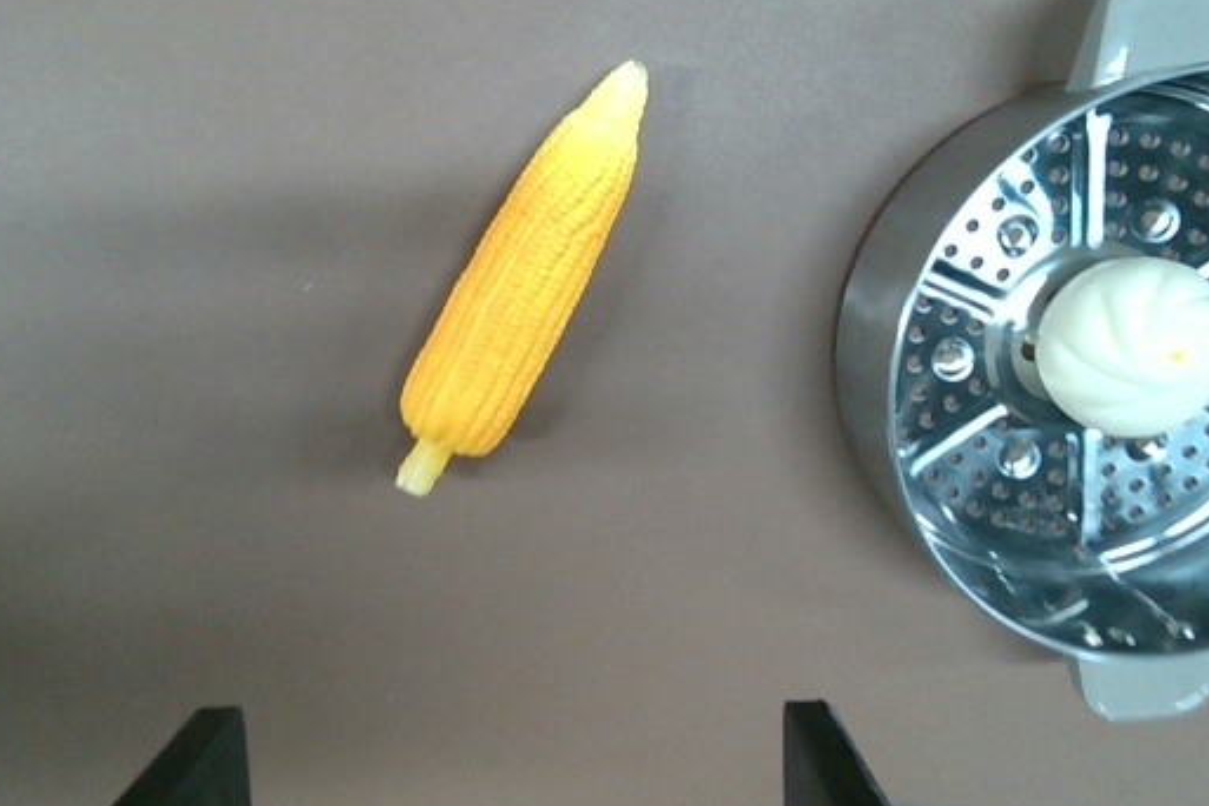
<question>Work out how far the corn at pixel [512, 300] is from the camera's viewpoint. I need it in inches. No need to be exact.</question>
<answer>I'd estimate 15 inches.</answer>
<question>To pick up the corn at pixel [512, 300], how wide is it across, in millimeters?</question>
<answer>46 millimeters or so.</answer>
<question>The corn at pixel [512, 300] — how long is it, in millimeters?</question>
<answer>208 millimeters end to end.</answer>
